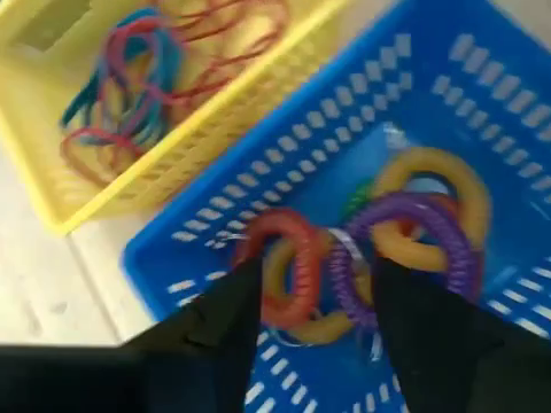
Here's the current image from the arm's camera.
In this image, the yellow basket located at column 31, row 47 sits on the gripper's left.
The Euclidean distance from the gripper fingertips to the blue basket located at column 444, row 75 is 3.9 inches.
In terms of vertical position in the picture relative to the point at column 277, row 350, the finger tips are further up.
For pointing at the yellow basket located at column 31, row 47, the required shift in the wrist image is up.
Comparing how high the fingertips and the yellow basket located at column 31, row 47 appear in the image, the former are lower.
